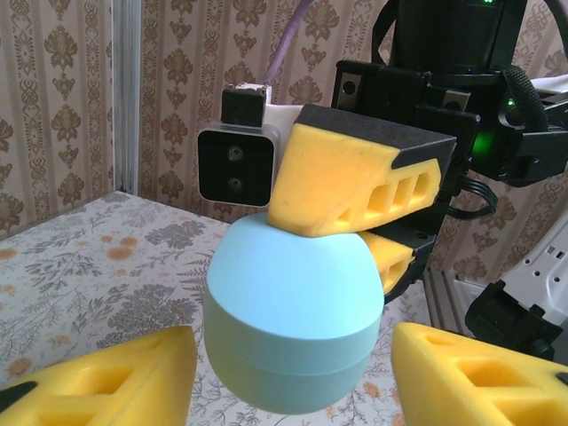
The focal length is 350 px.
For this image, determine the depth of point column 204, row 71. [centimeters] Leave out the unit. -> 72.3
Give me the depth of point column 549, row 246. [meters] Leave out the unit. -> 0.375
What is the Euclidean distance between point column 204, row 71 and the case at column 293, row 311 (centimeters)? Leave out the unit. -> 75.0
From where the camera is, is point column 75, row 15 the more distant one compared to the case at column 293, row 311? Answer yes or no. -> Yes.
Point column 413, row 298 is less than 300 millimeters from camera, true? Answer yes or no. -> No.
